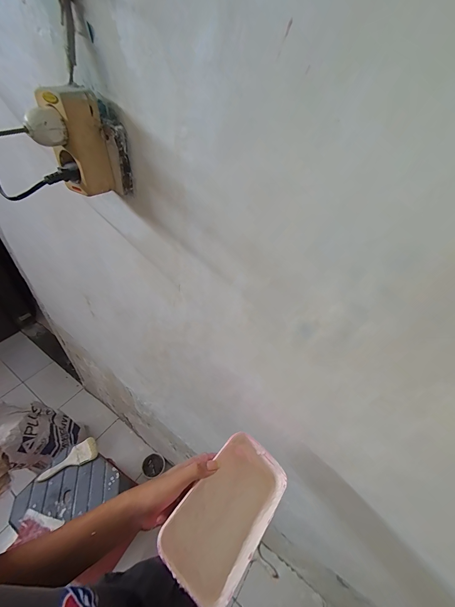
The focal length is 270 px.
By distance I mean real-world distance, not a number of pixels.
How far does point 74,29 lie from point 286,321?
0.43 metres

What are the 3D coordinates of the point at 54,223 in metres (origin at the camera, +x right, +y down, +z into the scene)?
(-0.506, -0.232, 0.775)

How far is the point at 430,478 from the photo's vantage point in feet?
1.14

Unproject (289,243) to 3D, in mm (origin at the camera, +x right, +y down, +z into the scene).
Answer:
(64, -62, 273)

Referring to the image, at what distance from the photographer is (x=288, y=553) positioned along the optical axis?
0.92 m

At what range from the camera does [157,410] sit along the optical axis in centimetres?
95.0

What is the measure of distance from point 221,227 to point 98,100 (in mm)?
217

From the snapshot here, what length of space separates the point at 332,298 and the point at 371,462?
0.967ft

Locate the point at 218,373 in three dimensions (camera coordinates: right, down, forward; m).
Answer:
(-0.019, 0.142, 0.543)

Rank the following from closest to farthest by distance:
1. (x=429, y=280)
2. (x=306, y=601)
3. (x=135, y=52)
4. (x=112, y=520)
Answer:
(x=429, y=280) → (x=135, y=52) → (x=112, y=520) → (x=306, y=601)

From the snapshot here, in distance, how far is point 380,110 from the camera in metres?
0.19

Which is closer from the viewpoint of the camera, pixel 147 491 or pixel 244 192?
pixel 244 192

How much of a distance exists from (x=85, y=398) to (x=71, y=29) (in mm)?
1596

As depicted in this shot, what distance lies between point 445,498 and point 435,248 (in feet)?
1.14

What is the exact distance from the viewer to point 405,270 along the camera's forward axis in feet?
0.75

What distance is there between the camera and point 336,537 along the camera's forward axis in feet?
2.23

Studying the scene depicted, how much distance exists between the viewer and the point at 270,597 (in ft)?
3.42

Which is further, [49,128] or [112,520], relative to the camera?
[112,520]

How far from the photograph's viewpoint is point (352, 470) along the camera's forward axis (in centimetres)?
44.5

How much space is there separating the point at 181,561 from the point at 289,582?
3.558 feet

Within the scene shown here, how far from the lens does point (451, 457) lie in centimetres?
31.2

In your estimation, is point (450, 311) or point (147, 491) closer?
point (450, 311)

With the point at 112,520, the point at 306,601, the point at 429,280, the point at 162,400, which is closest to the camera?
the point at 429,280
